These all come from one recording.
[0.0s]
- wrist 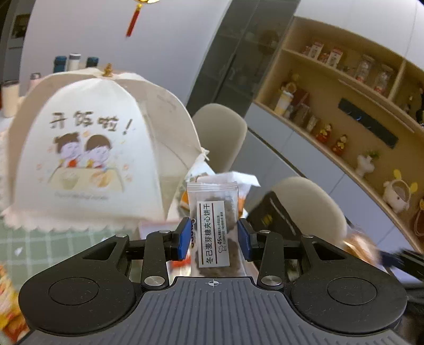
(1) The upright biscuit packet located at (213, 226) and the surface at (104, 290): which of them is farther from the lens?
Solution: Farther: the upright biscuit packet located at (213, 226)
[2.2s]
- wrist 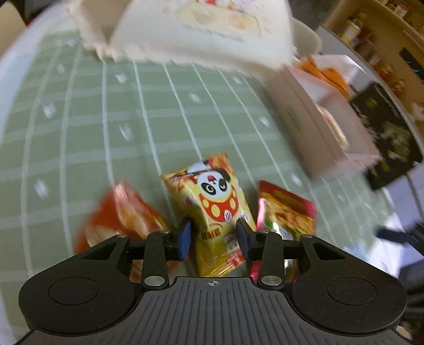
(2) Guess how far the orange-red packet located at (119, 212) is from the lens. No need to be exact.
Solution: It's roughly 143 mm from the lens.
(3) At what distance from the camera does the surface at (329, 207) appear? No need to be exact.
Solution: Estimated at 258 mm.
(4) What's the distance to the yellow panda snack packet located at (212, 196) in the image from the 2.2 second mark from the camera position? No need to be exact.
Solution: 135 mm, roughly.
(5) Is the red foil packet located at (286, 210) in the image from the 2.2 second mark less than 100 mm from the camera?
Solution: no
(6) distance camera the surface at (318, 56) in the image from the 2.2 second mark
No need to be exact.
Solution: Estimated at 382 mm.
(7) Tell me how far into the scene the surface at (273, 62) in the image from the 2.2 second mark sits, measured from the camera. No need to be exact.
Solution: Depth: 343 mm.
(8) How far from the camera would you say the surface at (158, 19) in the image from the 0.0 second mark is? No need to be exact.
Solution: I'd estimate 1322 mm.
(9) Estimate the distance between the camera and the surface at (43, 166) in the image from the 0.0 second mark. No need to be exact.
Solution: 284 mm.
